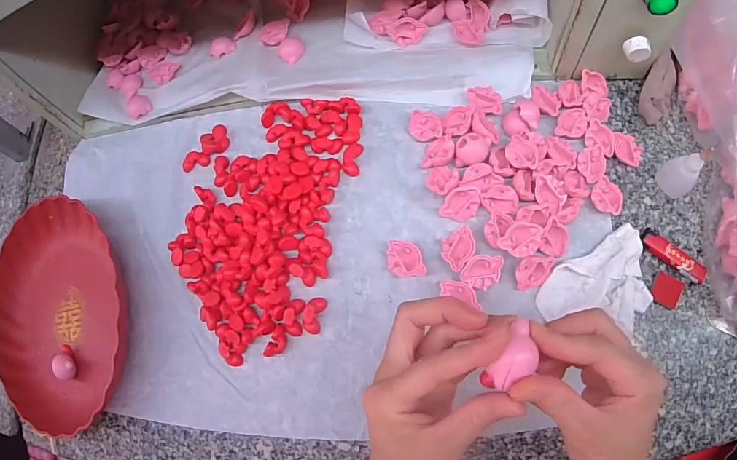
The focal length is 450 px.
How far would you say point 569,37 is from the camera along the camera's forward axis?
1.093ft

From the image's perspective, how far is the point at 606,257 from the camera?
13.52 inches

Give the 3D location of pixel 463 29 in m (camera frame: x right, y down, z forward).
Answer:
(0.086, -0.197, 0.401)

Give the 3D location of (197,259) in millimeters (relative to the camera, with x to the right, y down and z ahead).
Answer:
(-160, 27, 394)

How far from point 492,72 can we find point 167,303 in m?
0.383

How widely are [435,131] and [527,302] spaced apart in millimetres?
172

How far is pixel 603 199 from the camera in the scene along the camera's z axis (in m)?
0.354

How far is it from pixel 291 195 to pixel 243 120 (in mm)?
115

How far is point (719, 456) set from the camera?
1.456 feet

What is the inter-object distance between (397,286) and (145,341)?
0.854 feet

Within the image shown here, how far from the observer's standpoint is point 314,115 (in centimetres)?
42.4

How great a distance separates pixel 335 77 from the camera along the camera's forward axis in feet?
1.340

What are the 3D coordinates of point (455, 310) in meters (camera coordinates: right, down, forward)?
(0.046, 0.044, 0.236)

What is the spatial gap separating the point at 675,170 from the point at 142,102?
0.554m

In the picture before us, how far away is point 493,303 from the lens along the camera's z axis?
0.355 metres

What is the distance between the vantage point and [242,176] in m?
0.411

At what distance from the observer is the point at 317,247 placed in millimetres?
386
